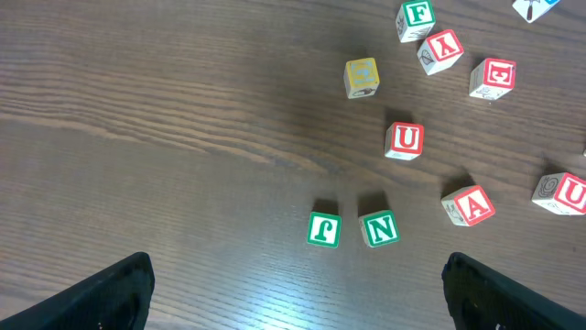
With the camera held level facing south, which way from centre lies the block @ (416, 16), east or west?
West

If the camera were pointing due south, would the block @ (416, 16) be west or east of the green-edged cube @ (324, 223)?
West

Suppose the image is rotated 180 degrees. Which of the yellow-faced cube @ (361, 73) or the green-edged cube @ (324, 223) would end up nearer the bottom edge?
The yellow-faced cube

